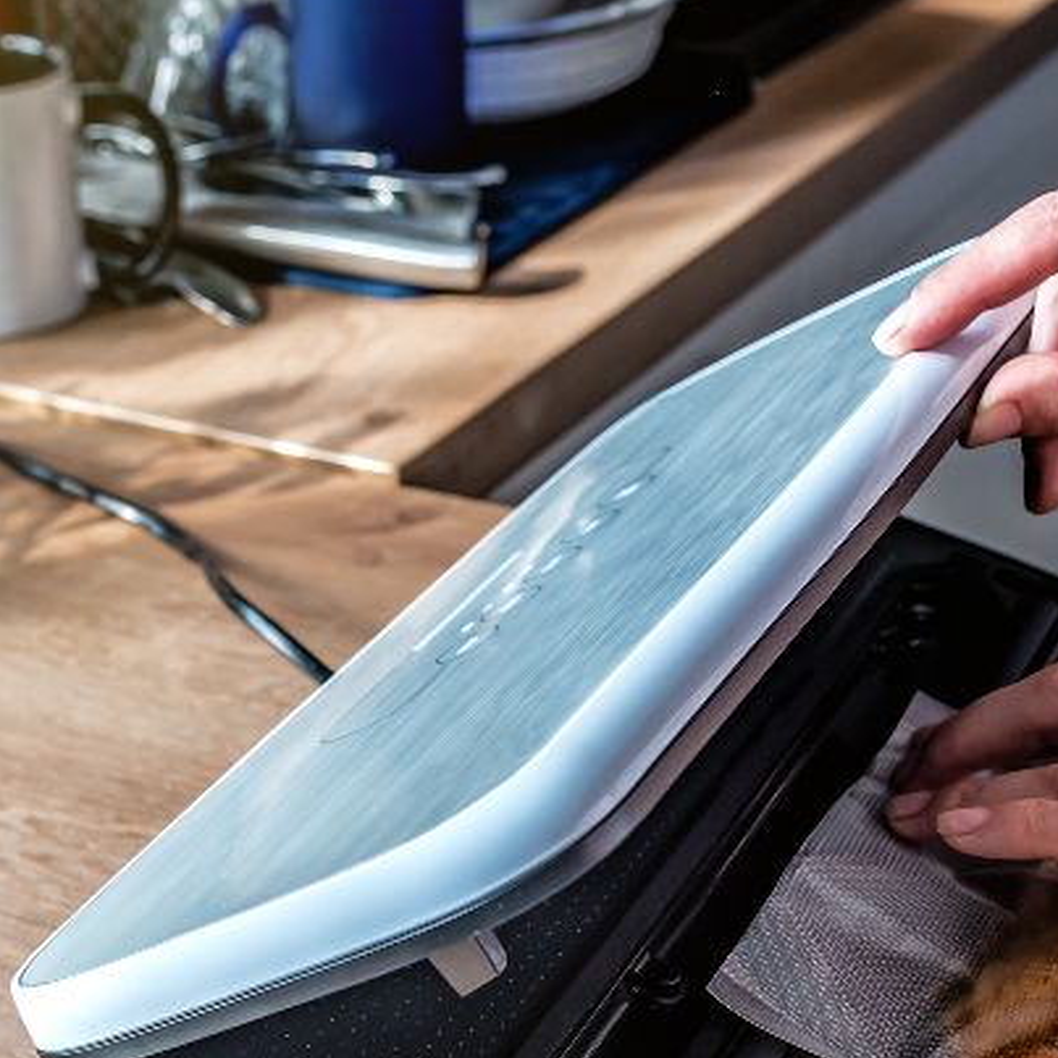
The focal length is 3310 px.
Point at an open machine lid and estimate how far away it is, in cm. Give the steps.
Position in the image: (515, 689)
Edge pixels: (53, 1056), (1025, 311)
Span in the image = √((1025 - 53)² + (1056 - 311)²) = 1225 px
Real span ≈ 29.6 cm
Distance from the camera = focal length × real span / span in the image = 3310 × 29.6 / 1225 = 80.0 cm
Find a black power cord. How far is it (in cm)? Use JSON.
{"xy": [85, 494], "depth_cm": 119.5}
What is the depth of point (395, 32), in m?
1.357
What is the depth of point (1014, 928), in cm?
88.7
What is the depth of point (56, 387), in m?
1.273
